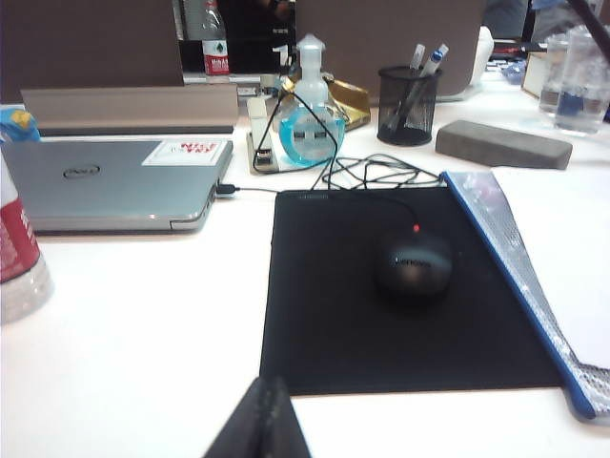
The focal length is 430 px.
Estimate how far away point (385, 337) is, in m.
0.302
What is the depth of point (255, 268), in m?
0.379
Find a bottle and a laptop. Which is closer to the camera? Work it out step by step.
Bottle: pixel (214, 35), depth ≈ 117.3 cm
Laptop: pixel (77, 186), depth ≈ 48.2 cm
Depths: 48.2 < 117.3
Answer: laptop
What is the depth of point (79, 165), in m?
0.532
